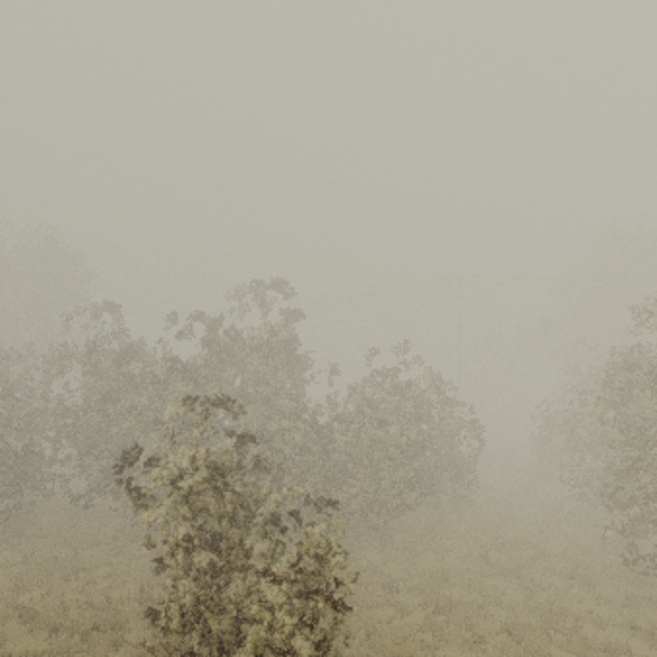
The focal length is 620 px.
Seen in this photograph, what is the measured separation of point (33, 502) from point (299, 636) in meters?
16.2

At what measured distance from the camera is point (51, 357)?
65.2ft

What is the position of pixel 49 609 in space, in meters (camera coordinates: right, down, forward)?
(-5.62, 5.68, 11.39)

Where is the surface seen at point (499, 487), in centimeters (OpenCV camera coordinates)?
(681, 658, 2472)

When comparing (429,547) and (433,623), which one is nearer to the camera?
(433,623)

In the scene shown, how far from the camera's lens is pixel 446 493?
20.6 m

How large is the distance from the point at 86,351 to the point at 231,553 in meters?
12.7

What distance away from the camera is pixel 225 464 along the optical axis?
29.4ft

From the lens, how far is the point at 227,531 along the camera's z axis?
8.93 m

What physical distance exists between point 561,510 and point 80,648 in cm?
1665

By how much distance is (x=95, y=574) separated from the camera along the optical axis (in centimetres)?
1339

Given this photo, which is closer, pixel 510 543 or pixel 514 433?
pixel 510 543

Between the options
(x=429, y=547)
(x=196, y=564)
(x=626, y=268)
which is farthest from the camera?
(x=626, y=268)

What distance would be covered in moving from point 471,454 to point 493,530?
10.0 ft

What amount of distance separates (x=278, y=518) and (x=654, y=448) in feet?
29.8

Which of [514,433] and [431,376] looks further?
[514,433]

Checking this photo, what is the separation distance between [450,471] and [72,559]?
1244 centimetres

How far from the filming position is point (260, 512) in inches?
336

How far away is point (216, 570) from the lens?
833 cm

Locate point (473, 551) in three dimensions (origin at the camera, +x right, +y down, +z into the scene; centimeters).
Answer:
(379, 594, 1580)

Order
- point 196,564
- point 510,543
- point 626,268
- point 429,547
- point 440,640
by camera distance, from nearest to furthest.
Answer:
point 196,564 → point 440,640 → point 429,547 → point 510,543 → point 626,268

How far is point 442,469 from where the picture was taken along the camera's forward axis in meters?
21.3
